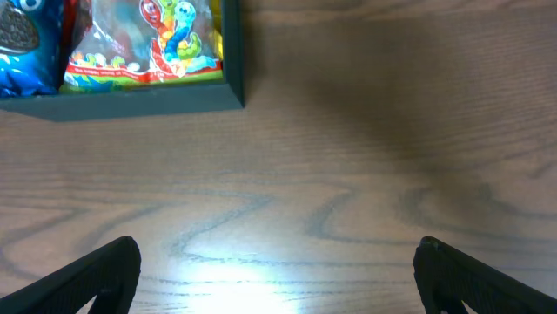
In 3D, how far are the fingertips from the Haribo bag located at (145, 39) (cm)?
21.4 cm
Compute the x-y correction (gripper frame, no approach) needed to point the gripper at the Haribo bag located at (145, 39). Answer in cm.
left: 10.7 cm, up: 6.2 cm
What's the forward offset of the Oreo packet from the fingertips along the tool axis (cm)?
17.3 cm
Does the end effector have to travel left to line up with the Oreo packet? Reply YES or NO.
YES
